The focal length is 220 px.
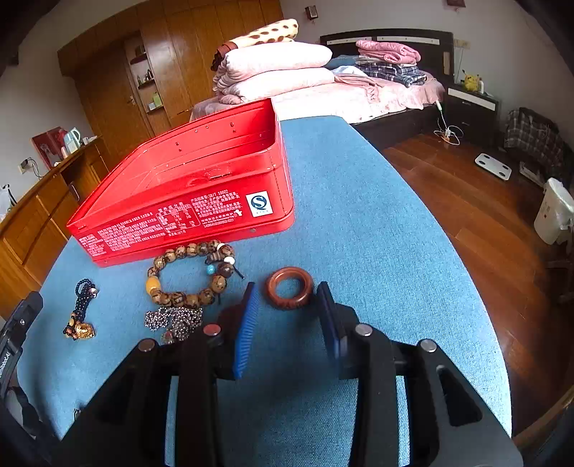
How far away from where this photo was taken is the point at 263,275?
146 millimetres

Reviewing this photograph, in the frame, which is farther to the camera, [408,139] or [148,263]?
[408,139]

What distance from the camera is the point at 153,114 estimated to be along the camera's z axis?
8.440 feet

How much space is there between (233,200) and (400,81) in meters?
1.655

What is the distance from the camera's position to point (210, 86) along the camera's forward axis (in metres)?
2.623

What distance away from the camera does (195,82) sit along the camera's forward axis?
245.8 cm

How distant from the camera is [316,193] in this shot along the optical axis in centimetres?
20.1

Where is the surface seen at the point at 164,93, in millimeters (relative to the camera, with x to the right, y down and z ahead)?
(-1777, -2040, 2316)

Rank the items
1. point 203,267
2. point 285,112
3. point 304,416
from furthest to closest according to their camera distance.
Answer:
point 285,112 → point 203,267 → point 304,416

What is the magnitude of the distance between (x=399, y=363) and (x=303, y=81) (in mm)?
1321

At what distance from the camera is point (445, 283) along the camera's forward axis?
11.2 cm

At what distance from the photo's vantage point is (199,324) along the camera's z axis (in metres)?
0.122

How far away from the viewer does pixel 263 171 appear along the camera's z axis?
13.6 cm

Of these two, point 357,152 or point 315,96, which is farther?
point 315,96

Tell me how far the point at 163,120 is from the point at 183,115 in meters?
0.375

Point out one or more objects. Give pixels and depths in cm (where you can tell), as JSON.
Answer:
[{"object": "blue cloth", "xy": [358, 215], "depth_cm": 17.0}, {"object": "wooden ring", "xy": [289, 287]}, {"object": "red tin", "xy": [187, 186], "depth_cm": 13.8}]

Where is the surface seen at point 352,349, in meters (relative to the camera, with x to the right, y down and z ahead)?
(0.023, 0.041, 0.070)

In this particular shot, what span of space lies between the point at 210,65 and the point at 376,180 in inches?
139.15
